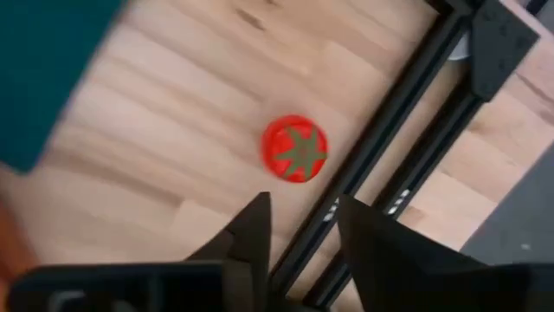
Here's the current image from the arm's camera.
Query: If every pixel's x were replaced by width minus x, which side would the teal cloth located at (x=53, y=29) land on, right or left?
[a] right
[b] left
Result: [a]
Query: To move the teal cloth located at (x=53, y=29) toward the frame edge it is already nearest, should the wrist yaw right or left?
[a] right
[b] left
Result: [a]
